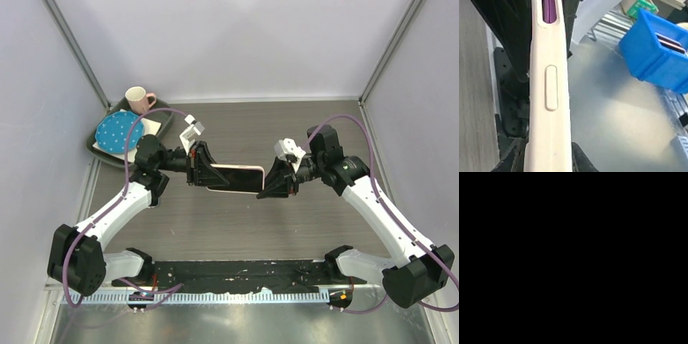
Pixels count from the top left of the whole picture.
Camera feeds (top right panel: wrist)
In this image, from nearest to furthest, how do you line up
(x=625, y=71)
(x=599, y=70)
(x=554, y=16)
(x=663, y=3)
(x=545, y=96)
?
1. (x=545, y=96)
2. (x=554, y=16)
3. (x=599, y=70)
4. (x=625, y=71)
5. (x=663, y=3)

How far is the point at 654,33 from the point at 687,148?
0.280 metres

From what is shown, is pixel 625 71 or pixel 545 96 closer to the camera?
pixel 545 96

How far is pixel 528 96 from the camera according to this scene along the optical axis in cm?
58.3

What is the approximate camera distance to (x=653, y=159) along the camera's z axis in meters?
0.713

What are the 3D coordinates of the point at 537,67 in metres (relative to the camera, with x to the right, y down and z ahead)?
(-0.011, -0.006, 0.109)

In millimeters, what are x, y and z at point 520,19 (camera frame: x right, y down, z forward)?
(-33, -41, 211)

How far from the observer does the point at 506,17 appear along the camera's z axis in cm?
21.9

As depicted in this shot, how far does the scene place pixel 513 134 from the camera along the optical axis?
0.534 meters

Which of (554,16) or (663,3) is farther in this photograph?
(663,3)

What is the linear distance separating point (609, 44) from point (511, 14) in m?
0.734

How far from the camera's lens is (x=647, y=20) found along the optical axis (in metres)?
0.870

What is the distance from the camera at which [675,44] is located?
3.169 ft

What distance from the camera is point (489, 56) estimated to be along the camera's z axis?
63.8cm

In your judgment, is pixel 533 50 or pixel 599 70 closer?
pixel 533 50

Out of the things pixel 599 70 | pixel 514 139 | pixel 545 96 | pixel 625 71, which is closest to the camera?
pixel 545 96

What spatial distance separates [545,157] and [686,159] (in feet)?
2.476

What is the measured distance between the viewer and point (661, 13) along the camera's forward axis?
149.1 cm

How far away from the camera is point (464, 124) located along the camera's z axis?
50.3cm

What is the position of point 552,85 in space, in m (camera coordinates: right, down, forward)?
(-0.006, 0.000, 0.105)

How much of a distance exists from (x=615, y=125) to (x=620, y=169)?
4.28 inches

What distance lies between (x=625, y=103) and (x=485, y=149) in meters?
0.388

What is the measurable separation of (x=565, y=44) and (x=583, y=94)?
1.993 ft
